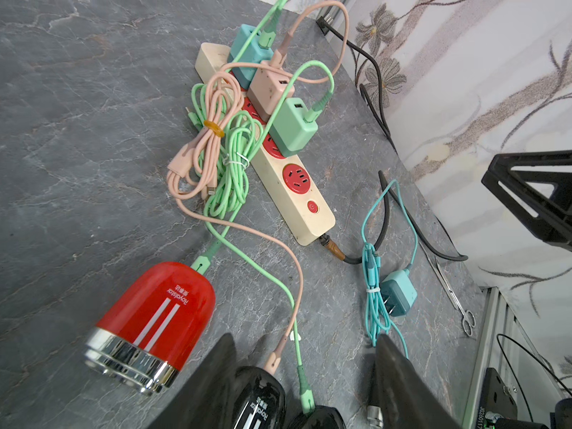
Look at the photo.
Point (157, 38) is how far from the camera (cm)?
28.8 centimeters
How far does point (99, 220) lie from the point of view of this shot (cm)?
19.0 centimeters
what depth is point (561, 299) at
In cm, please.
42.6 centimeters
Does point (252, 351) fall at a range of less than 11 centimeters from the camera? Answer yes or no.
no
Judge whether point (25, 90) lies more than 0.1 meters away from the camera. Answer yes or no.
yes
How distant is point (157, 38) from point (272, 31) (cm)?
14.8 centimeters
